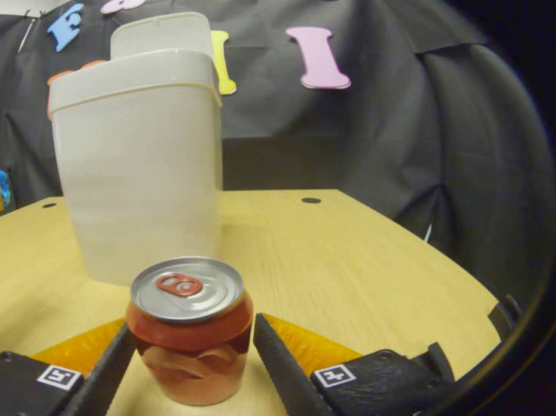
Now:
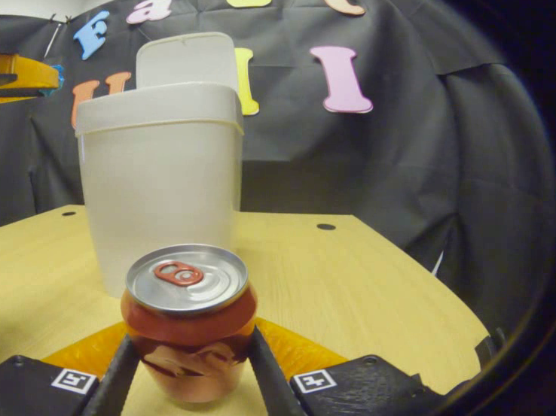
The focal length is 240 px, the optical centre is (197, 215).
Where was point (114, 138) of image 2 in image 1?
[88, 110]
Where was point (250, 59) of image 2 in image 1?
[226, 41]
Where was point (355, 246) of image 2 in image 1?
[344, 218]
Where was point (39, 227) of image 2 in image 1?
[20, 222]
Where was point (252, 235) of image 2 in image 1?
[236, 210]
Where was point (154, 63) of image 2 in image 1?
[129, 45]
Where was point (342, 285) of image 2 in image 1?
[336, 255]
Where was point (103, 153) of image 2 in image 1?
[78, 126]
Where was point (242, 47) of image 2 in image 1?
[218, 30]
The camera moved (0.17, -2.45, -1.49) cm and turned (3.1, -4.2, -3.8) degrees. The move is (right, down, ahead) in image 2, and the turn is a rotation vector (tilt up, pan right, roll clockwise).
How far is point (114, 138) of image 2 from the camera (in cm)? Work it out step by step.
In image 1: (88, 110)
Lens distortion: too large to triangulate
Estimated depth ≈ 24.8 cm
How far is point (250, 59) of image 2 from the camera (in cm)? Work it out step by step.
In image 1: (226, 41)
Lens distortion: too large to triangulate
Estimated depth ≈ 63.0 cm
